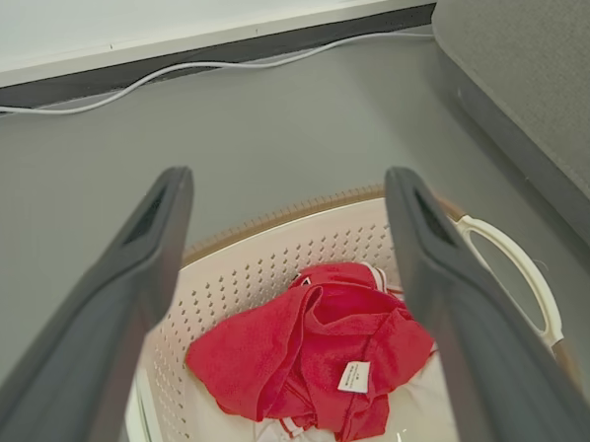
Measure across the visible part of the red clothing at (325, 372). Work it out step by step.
Physical size: about 13.3 cm
Edges: (271, 301), (372, 435)
Size in the image = sqrt((372 - 271)^2 + (435 - 301)^2) = 168 px
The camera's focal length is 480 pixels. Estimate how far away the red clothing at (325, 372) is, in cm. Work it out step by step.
Distance from the camera = focal length * physical size / size in the image = 480 * 13.3 / 168 = 38.0 cm
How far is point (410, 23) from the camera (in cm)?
73.8
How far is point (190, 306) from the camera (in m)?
0.367
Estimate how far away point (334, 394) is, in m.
0.374
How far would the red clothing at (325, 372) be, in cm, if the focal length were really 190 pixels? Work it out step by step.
Distance from the camera = focal length * physical size / size in the image = 190 * 13.3 / 168 = 15.0 cm
